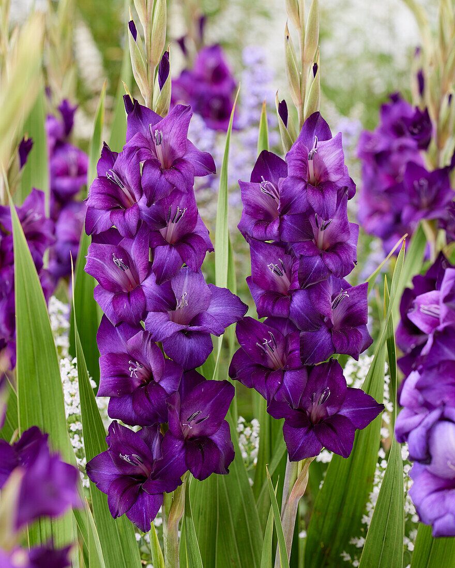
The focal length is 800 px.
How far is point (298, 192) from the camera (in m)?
0.625
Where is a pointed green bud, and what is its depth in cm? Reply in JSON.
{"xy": [138, 61], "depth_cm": 64.2}
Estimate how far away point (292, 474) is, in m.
0.680
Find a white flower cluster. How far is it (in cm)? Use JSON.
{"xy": [248, 441], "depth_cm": 89.3}
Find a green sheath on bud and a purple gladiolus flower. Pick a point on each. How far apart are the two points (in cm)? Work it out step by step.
Green sheath on bud: at (291, 68), depth ≈ 66.8 cm
Purple gladiolus flower: at (323, 412), depth ≈ 64.5 cm
Difference in the image plane ≈ 28.4 cm
Depth difference = 66.8 - 64.5 = 2.3 cm
Distance = √(difference in the image plane² + depth difference²) = √(28.4² + 2.3²) = 28.5 cm
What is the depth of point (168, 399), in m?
0.620
